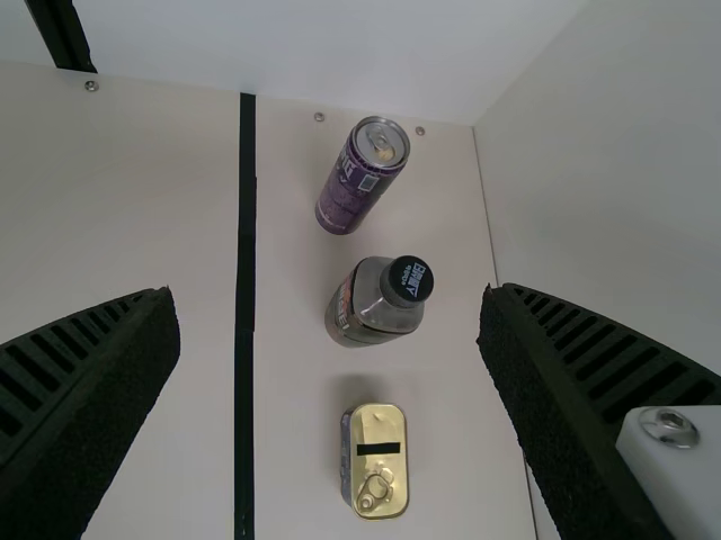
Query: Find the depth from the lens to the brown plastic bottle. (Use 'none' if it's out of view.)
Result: Approximately 36.4 cm.
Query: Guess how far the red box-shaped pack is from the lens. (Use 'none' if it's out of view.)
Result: none
